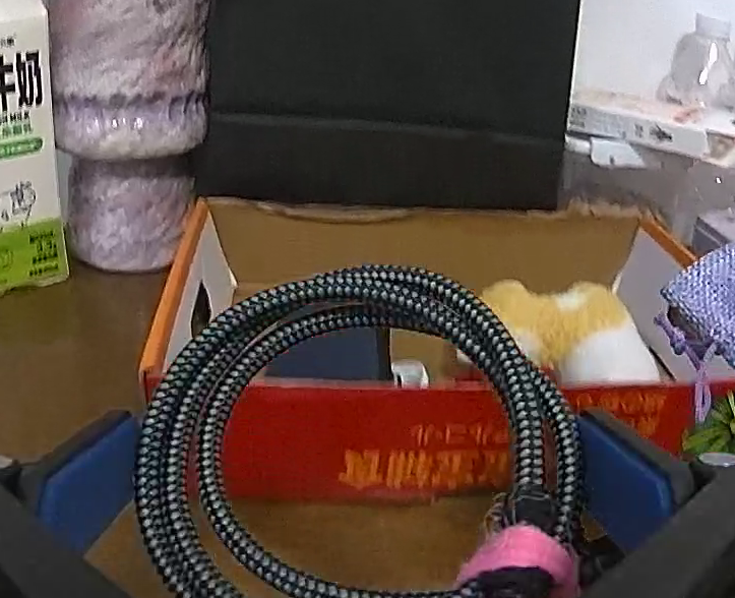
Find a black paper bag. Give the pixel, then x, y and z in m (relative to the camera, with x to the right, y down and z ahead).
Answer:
(391, 24), at (0.017, -0.185, 0.491)

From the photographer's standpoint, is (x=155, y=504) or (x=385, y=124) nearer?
(x=155, y=504)

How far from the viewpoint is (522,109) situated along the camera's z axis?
51.2 centimetres

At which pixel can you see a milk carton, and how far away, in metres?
(2, 126), 0.466 metres

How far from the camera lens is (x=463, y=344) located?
0.522 ft

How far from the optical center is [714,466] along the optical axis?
0.105m

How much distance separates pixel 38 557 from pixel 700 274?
182mm

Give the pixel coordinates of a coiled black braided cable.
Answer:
(199,369)

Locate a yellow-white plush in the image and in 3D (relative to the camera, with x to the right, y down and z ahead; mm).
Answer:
(574,329), at (119, 18, 425)

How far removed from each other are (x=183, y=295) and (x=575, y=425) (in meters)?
0.295

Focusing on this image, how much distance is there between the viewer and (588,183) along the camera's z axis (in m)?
0.556

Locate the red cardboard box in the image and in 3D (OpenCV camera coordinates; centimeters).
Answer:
(463, 451), at (4.3, 7.0, 34.1)

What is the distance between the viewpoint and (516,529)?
12.5cm

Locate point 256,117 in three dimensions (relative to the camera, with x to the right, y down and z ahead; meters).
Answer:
(-0.077, -0.126, 0.514)

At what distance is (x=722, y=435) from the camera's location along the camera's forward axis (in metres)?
0.355

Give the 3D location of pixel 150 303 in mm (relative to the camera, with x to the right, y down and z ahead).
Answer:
(-152, 4, 520)

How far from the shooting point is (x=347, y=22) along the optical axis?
1.607ft

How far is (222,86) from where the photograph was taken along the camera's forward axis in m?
0.504

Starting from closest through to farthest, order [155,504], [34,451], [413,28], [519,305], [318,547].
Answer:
[155,504], [318,547], [34,451], [519,305], [413,28]

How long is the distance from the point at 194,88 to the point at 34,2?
0.436 feet

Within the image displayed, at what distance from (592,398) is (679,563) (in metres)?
0.267

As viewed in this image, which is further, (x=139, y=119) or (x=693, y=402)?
(x=139, y=119)
